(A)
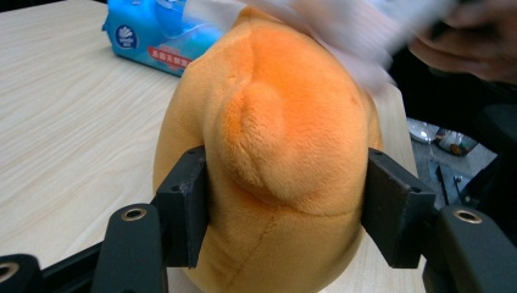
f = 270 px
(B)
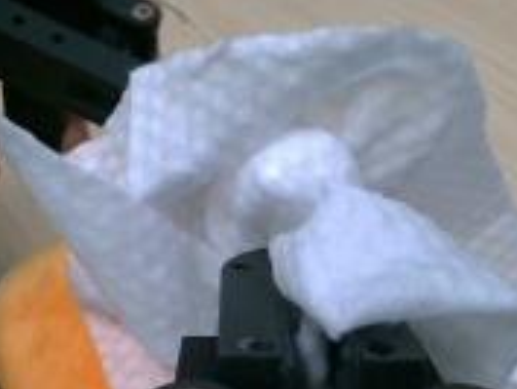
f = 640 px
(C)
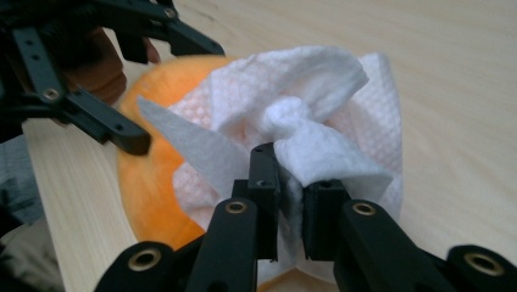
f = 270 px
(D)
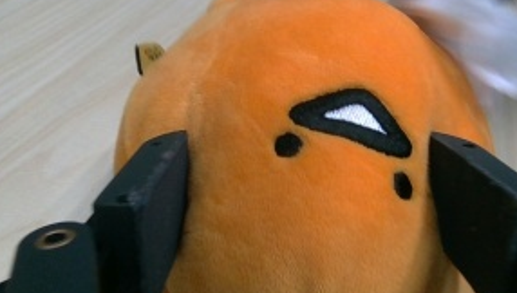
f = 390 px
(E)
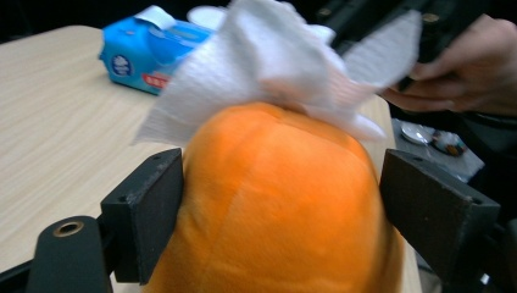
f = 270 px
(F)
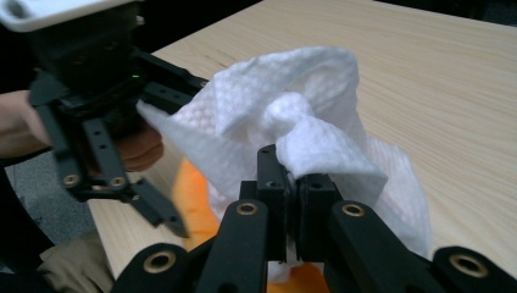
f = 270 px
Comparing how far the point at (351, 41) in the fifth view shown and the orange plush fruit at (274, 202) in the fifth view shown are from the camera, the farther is the point at (351, 41) in the fifth view shown.
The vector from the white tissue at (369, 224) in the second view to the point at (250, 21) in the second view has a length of 0.336 meters.
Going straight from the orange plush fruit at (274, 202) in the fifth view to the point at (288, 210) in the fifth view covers 0.005 meters.
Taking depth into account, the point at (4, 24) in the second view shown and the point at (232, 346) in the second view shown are 0.109 meters apart.
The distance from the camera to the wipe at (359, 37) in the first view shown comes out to 0.110 meters.
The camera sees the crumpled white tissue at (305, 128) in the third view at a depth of 0.089 meters.
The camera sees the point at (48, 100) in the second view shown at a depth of 0.162 meters.
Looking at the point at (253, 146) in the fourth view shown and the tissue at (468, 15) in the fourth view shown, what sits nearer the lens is the point at (253, 146) in the fourth view shown.
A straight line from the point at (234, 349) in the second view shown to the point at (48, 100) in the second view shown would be 0.110 meters long.
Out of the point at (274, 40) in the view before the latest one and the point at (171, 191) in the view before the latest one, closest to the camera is the point at (171, 191) in the view before the latest one.
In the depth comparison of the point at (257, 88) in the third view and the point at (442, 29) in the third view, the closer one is the point at (257, 88) in the third view.
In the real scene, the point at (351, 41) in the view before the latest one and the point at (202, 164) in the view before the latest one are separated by 0.111 meters, point to point.
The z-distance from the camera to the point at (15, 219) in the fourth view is 0.160 meters.
